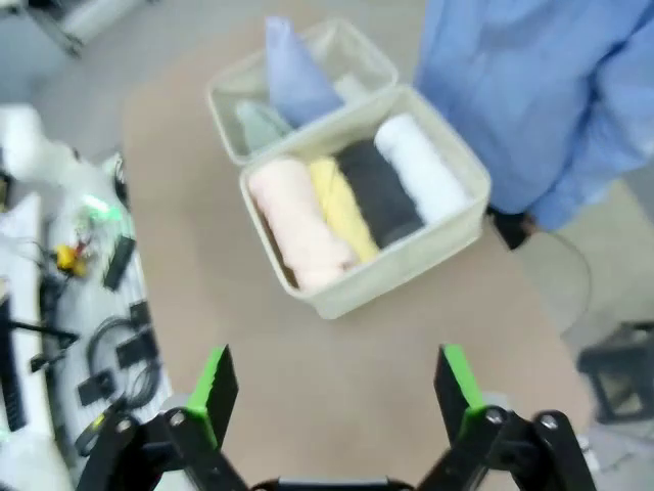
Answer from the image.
For this image, determine the depth of the yellow roll at (336, 207). Report lengths in cm. Answer in JSON. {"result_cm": 51.9}
What's the distance from my viewpoint to the spot at pixel (460, 146) (cm)? Answer in JSON. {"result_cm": 44.4}
From the camera, how far is the spot at pixel (25, 301) (cm)? Answer in JSON. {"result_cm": 84.8}
Guess how far the spot at pixel (599, 441) is from the lens. Report lengths in cm. Answer in JSON. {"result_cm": 104.4}
From the yellow roll at (336, 207), how far is the spot at pixel (460, 146) (cm)? Answer in JSON. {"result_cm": 18.9}
Quick one: how much further out is the spot at pixel (218, 32) than the spot at pixel (598, 116) (cm)? Answer in JSON. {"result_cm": 191.4}
Distance of the spot at pixel (585, 24) from the lens (cm)? Answer in JSON. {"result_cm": 31.0}
Please tell me the depth of the spot at pixel (574, 279) as seen from the camera. Report lengths in cm. Answer in JSON. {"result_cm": 129.6}
